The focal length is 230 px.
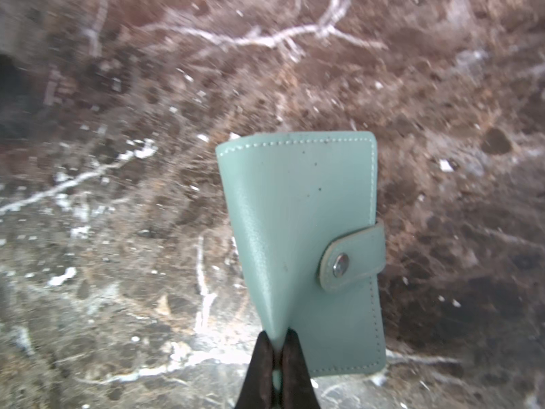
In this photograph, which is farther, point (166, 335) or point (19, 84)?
point (19, 84)

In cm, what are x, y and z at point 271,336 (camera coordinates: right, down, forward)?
(0.0, 4.3, 7.9)

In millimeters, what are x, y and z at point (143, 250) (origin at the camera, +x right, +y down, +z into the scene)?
(-109, 37, 194)

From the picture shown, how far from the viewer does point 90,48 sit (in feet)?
0.79

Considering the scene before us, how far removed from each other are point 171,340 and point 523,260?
0.24 m

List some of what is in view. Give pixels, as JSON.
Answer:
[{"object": "card holder", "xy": [304, 230]}]

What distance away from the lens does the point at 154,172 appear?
0.664ft

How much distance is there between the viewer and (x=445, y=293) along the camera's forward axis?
0.449ft

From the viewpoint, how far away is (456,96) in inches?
5.90

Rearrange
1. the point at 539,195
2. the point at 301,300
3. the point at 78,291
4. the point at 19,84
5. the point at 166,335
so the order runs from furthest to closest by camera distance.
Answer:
1. the point at 19,84
2. the point at 78,291
3. the point at 166,335
4. the point at 539,195
5. the point at 301,300

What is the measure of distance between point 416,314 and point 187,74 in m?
0.25

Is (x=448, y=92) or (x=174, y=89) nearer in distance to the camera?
(x=448, y=92)

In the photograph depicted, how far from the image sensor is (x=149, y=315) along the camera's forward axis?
185mm

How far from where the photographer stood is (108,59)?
23.3 centimetres

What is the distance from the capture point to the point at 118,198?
20.9cm

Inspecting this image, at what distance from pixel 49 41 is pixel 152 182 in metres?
0.21

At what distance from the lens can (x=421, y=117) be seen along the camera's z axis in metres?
0.15

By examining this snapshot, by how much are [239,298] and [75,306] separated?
0.16 meters
